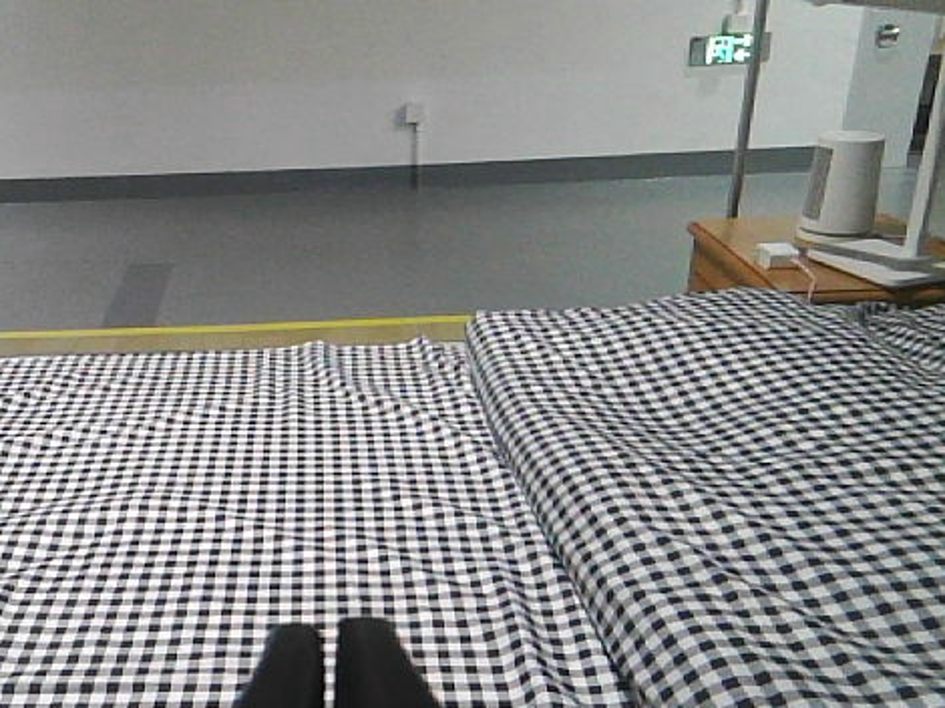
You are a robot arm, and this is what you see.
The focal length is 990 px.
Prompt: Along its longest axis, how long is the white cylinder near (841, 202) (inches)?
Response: Looks like 7.3 inches.

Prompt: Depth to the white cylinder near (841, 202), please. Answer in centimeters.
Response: Somewhere near 183.1 centimeters.

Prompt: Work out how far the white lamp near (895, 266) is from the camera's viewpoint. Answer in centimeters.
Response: Depth: 168.1 centimeters.

